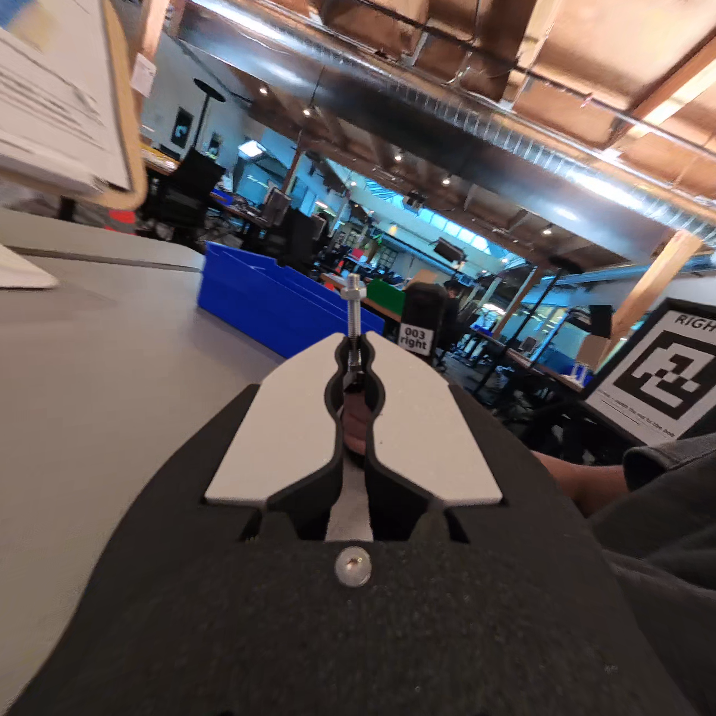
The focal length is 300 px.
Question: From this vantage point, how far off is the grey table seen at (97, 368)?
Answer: 26.2cm or so.

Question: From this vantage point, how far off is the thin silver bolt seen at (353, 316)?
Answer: 13.2cm or so.

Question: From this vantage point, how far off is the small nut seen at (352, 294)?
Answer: 13.0cm or so.

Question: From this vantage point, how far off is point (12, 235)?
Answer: 40.2cm or so.

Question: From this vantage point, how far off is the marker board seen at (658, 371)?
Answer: 62.8cm or so.

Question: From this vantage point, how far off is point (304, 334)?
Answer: 45.1cm or so.

